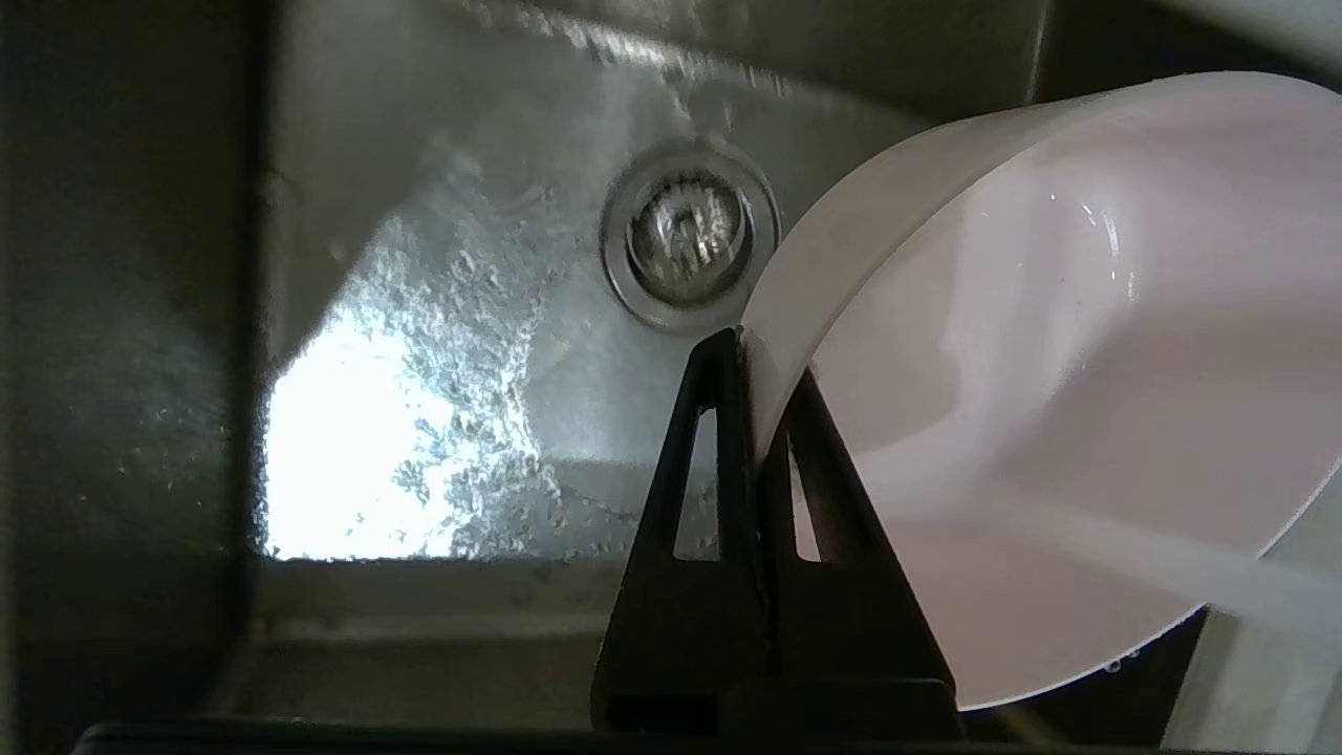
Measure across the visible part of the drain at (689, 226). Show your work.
True size ≈ 12.0 cm
Endpoints: (642, 321), (727, 152)
Size in the image = √((727 - 642)² + (321 - 152)²) = 189 px
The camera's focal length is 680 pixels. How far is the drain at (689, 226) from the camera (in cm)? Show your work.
Depth = focal length · true size / size in the image = 680 · 12.0 / 189 = 43.2 cm
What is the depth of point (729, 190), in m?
0.442
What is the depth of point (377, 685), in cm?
39.5
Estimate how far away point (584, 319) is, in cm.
43.2
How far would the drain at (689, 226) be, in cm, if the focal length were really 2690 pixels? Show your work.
Depth = focal length · true size / size in the image = 2690 · 12.0 / 189 = 170.8 cm
